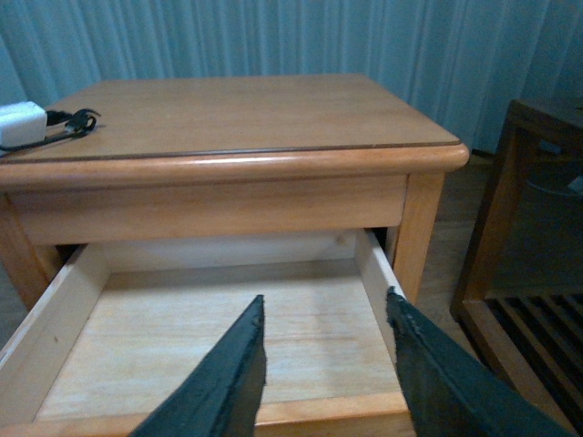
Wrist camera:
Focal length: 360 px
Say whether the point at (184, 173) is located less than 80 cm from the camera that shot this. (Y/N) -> Y
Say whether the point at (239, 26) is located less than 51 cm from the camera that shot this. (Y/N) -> N
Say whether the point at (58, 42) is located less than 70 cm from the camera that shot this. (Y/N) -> N
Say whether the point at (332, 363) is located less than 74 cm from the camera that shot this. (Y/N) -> Y
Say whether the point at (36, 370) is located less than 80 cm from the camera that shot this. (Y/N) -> Y
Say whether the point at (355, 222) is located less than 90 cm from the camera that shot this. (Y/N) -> Y
